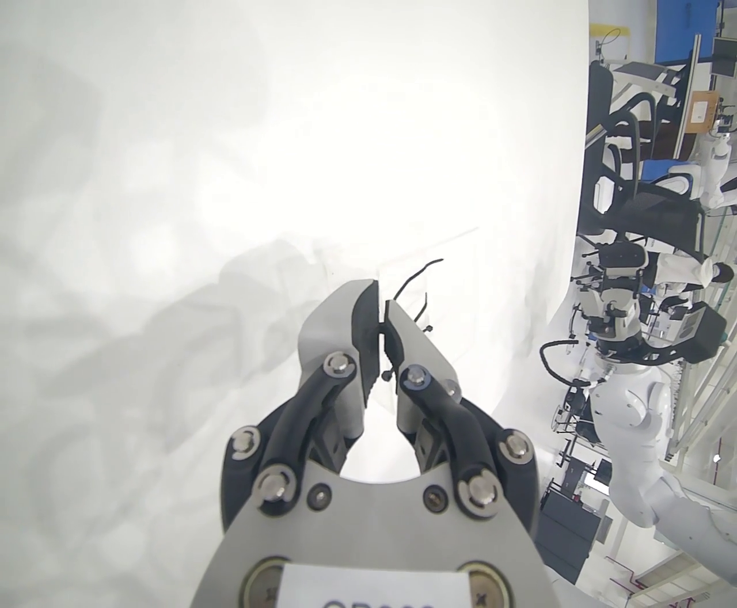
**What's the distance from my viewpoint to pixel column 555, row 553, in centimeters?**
around 476.1 cm

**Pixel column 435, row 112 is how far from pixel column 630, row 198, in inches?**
around 50.5 in

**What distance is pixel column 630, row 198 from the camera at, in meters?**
around 1.001 m

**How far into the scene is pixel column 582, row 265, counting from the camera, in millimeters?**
around 3561 mm

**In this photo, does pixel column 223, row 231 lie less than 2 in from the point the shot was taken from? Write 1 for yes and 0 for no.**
0

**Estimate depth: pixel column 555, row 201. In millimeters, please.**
around 391 mm

